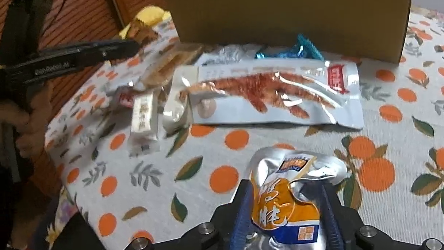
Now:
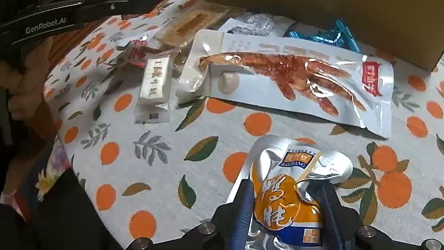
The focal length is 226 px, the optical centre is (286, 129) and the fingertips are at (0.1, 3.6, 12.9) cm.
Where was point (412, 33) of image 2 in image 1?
[370, 31]
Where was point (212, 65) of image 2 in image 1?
[190, 95]
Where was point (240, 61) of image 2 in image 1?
[215, 87]
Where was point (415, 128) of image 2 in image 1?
[388, 115]
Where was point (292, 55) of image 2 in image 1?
[259, 73]
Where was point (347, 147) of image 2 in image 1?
[323, 144]
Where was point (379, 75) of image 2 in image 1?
[344, 75]
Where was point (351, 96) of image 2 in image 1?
[318, 98]
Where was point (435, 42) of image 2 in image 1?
[394, 34]
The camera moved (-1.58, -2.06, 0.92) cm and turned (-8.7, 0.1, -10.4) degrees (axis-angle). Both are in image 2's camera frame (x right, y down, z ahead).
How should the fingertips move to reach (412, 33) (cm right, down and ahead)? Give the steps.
Match in image 1: (370, 31)
Lens distortion: too large to triangulate
Depth by eye ≈ 17.3 cm
Right of the camera ≈ 11.8 cm
Down from the camera ≈ -8.9 cm
From the fingertips = (right, down, depth) − fingertips = (11.8, -8.9, 17.3) − (0.1, 3.6, 12.9) = (11.7, -12.5, 4.4) cm
Would the fingertips close on that exact spot? no
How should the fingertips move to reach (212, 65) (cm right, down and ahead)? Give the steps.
Match in image 1: (190, 95)
Lens distortion: small
Without the rotation = (190, 95) rotated by (8.7, -0.1, 10.4) degrees = (197, 41)
Shift in y = 41 − 65 = -24 px
Pixels from centre = 41 − 129 = -88 px
Depth = (focal length × move down − pixels from centre × move ahead) / shift = (226 × (-2.06) − (-88) × 0.92) / (-24) = (-465.56 − (-80.96)) / (-24) = -384.6 / (-24) = 16.0 cm
Right of the camera ≈ -5.6 cm
Down from the camera ≈ -4.8 cm
From the fingertips = (right, down, depth) − fingertips = (-5.6, -4.8, 16.0) − (0.1, 3.6, 12.9) = (-5.7, -8.4, 3.1) cm
Would the fingertips close on that exact spot? no
